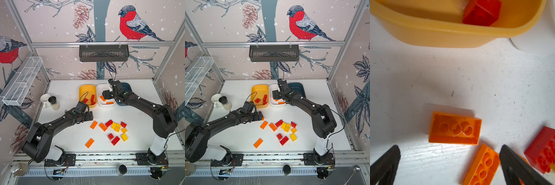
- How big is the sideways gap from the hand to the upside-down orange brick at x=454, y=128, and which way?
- 0.8 cm to the right.
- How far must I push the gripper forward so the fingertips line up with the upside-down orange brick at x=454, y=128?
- About 3.4 cm.
